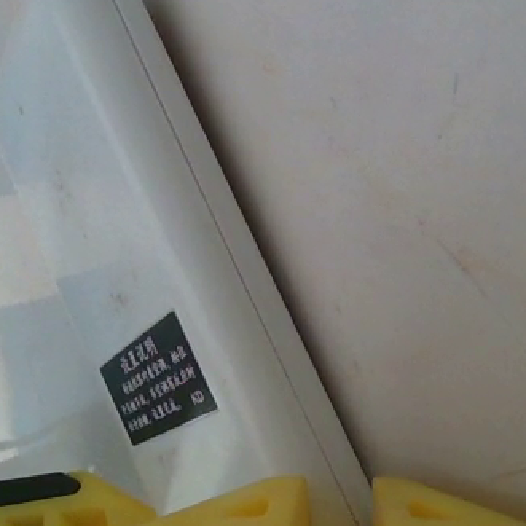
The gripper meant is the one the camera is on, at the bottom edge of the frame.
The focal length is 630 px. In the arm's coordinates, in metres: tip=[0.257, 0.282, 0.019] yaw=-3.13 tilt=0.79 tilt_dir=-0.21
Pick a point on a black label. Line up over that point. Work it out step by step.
Black label: at (155, 381)
Spot straight below the gripper: (340, 506)
Error right in the image: about -0.039 m
Error up in the image: about 0.009 m
Image right, in the arm's axes = (cos(yaw), sin(yaw)) = (cos(-3.13), sin(-3.13)) = (-1.000, -0.012)
Image up, in the arm's axes = (-sin(yaw), cos(yaw)) = (0.012, -1.000)
Move = error right * image right + error up * image up = -0.039 * (-1.000, -0.012) + 0.009 * (0.012, -1.000) = (0.039, -0.009) m
Target = tip + move = (0.257, 0.282) + (0.039, -0.009) = (0.296, 0.273) m
Distance to move = sqrt(0.039^2 + (-0.009)^2) = 0.040 m
Already lined up (within 0.02 m)? 0.040 >= 0.02, so no
